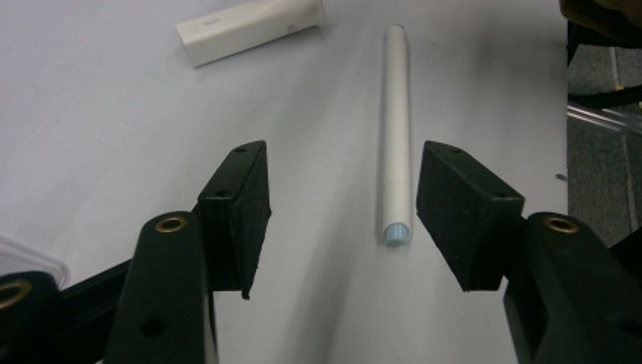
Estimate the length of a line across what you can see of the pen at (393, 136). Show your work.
True size ≈ 1.4 cm
Edges: (383, 136), (409, 136)
Apparent size = 409 - 383 = 26 px
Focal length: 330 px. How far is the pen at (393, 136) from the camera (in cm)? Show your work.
Depth = focal length × true size / apparent size = 330 × 1.4 / 26 = 17.8 cm
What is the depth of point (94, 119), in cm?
18.1
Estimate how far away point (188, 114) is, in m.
0.185
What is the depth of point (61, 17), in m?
0.215
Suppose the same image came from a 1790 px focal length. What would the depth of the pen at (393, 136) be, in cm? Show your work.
Depth = focal length × true size / apparent size = 1790 × 1.4 / 26 = 96.4 cm
